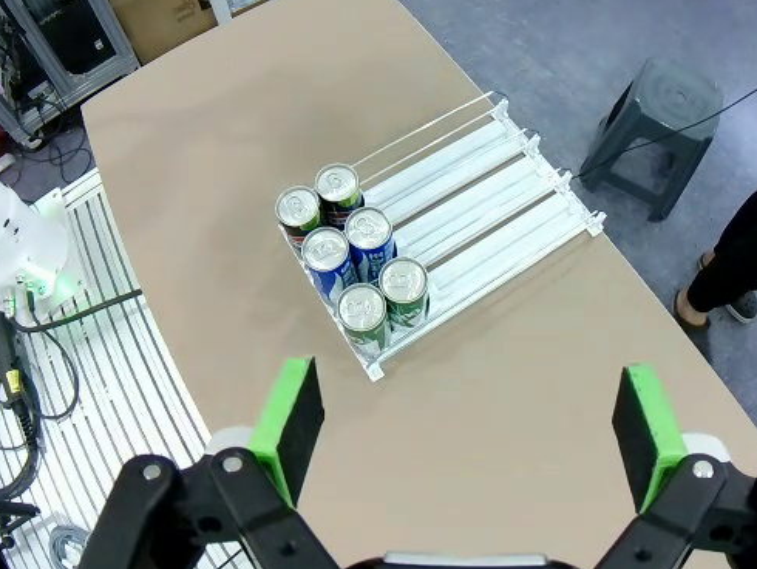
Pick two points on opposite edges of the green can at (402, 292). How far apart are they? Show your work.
Physical size ≈ 4.5 cm
Opposite edges: (384, 294), (427, 291)
Apparent size = √((427 - 384)² + (294 - 291)²) = 43 px
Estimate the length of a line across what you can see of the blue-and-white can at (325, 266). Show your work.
Physical size ≈ 4.6 cm
Opposite edges: (310, 273), (349, 257)
Apparent size = √((349 - 310)² + (273 - 257)²) = 42 px
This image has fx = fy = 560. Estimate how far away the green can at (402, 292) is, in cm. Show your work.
Depth = focal length · physical size / apparent size = 560 · 4.5 / 43 = 58.6 cm
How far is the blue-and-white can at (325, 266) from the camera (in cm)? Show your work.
Depth = focal length · physical size / apparent size = 560 · 4.6 / 42 = 61.3 cm
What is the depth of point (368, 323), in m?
0.559
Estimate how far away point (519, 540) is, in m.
0.592
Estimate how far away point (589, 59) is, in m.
2.081
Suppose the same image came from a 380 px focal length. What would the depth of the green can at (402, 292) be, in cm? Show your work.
Depth = focal length · physical size / apparent size = 380 · 4.5 / 43 = 39.8 cm
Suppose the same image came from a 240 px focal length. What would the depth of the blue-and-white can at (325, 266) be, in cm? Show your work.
Depth = focal length · physical size / apparent size = 240 · 4.6 / 42 = 26.3 cm
